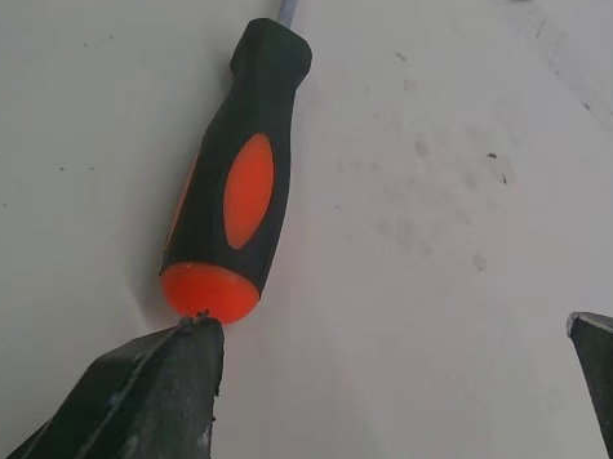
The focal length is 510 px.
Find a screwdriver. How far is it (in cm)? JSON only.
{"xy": [223, 236], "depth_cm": 11.7}
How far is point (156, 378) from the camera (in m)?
0.067
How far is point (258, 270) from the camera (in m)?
0.122
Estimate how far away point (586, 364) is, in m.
0.094
